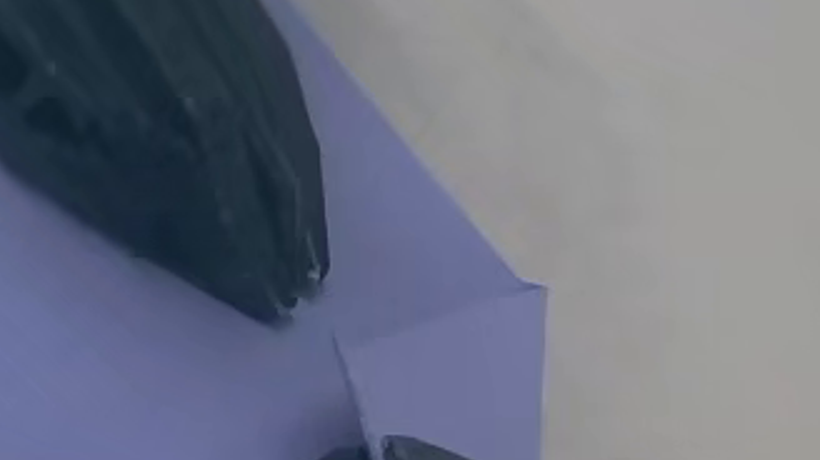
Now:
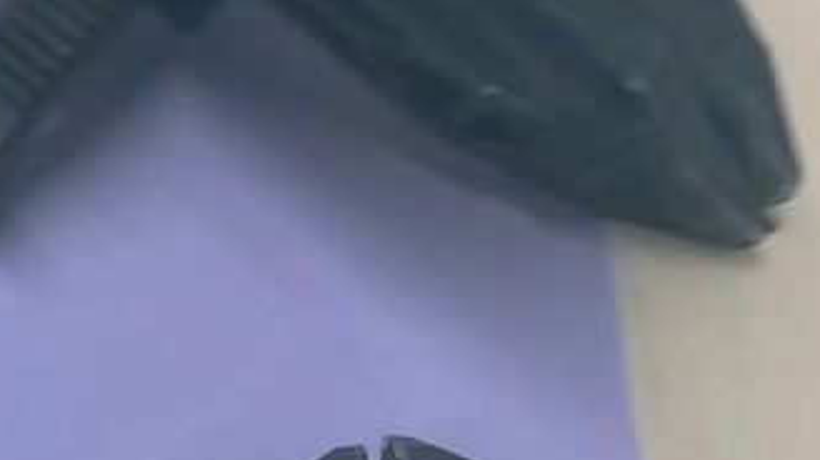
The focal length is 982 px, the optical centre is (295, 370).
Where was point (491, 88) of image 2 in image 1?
moved
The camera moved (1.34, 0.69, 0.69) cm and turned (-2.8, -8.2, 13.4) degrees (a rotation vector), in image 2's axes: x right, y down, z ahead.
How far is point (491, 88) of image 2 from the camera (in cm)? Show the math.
In image 1: it moved, so can't triangulate
Depth by eye ≈ 10.5 cm
